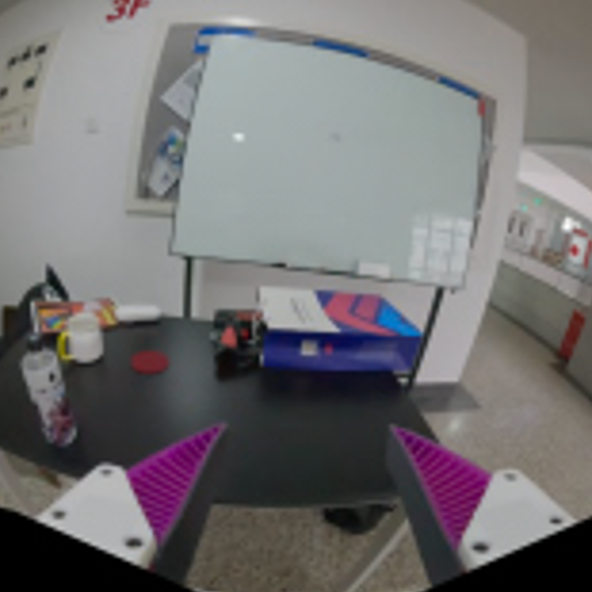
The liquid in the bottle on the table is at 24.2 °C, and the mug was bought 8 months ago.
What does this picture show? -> It shows a gripper with purple ridged fingers in front of a black table holding a mug, a bottle and a box, with a whiteboard behind.
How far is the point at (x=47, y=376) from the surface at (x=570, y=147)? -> around 4.57 m
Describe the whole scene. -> A black table with rounded edges stands indoors on a speckled floor, holding a bottle, a white mug with a yellow handle, a red round disc and a blue box. Behind it, a whiteboard on a stand is set against a white wall, and a corridor opens out to the right. Two purple ridged gripper fingers reach in from the bottom of the view.
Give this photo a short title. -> Gripper facing a cluttered black table
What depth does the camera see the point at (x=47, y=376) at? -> around 0.37 m
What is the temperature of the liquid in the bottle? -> 24.2 °C
